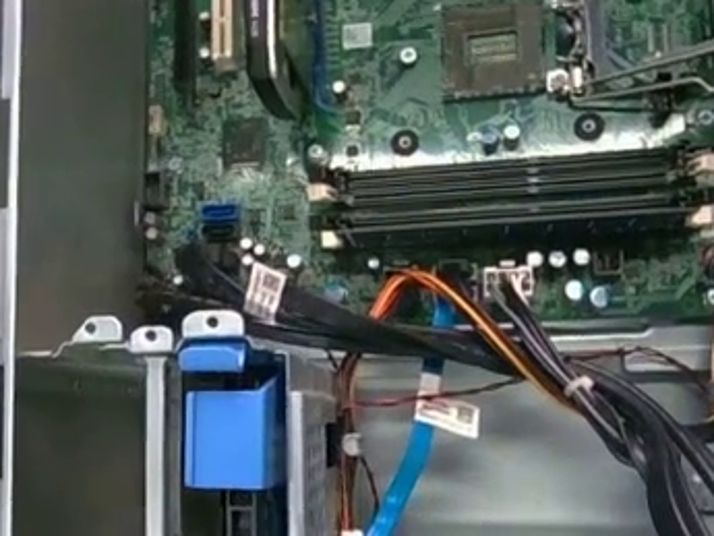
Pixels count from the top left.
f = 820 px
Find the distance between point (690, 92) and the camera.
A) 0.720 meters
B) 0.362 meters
B
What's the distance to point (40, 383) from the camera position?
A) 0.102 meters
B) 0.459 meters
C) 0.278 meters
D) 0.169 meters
C
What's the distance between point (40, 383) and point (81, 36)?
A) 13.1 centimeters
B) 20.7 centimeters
A
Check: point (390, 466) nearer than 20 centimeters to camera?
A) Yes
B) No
B
